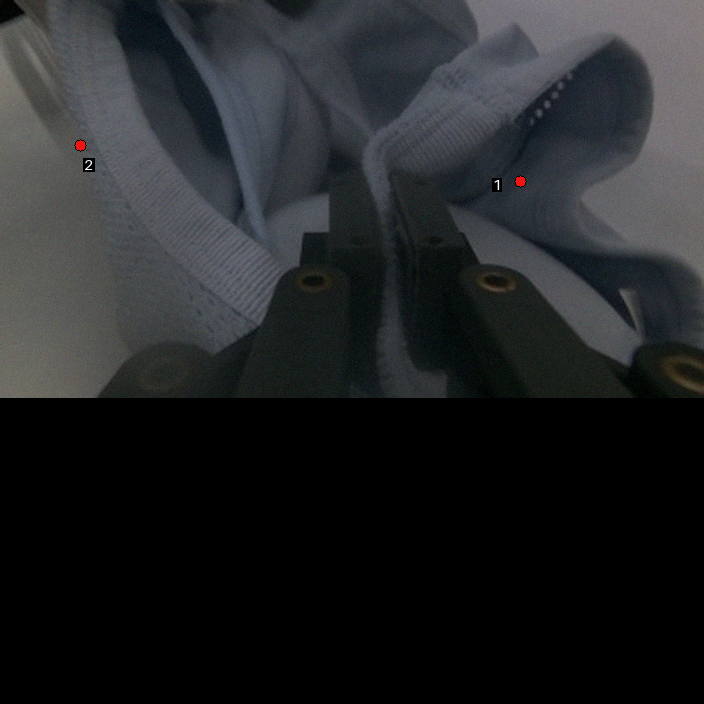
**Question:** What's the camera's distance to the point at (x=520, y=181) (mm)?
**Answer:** About 164 mm.

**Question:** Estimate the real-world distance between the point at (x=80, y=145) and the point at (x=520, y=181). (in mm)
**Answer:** About 251 mm.

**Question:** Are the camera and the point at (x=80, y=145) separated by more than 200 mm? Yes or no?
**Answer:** Yes.

